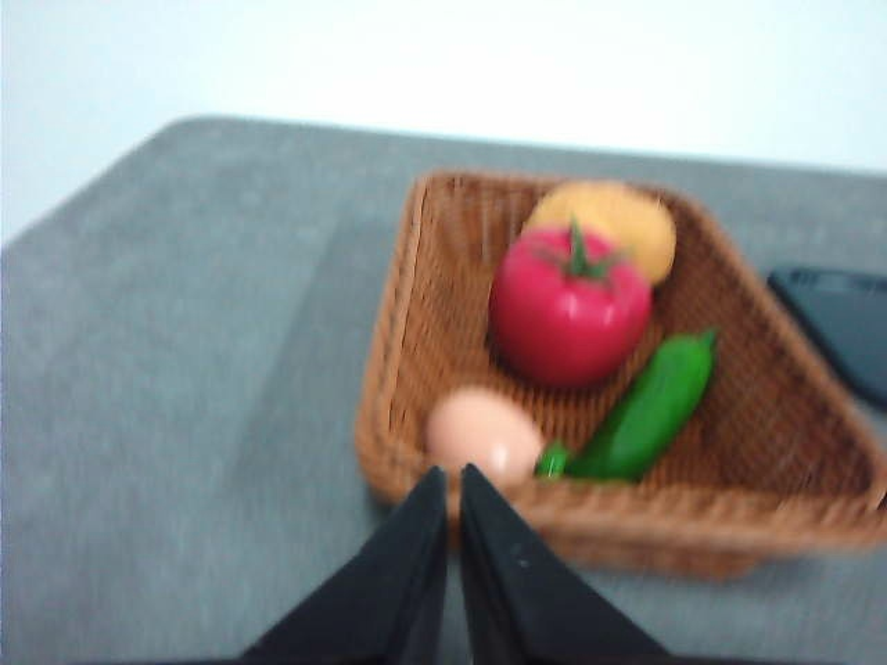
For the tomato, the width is 7.5 centimetres.
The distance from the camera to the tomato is 28.2 centimetres.
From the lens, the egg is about 24.8 centimetres away.
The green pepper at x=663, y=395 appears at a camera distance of 28.8 centimetres.
